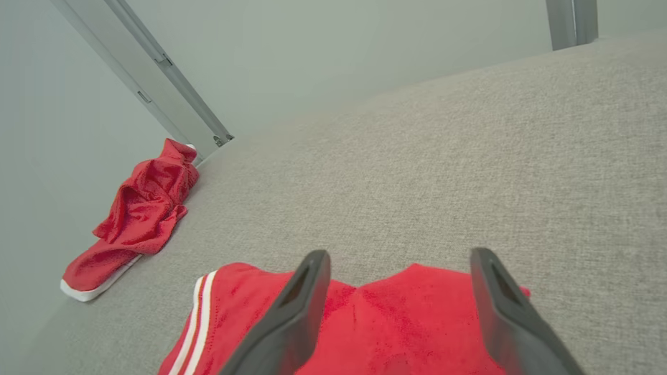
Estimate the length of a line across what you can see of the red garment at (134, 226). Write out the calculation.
True span ~ 24.2 cm
Opposite edges: (86, 300), (187, 146)
Span in pixels = sqrt((187 - 86)**2 + (300 - 146)**2) = 184 px
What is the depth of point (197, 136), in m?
1.082
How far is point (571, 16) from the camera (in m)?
0.556
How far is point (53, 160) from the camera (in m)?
0.787
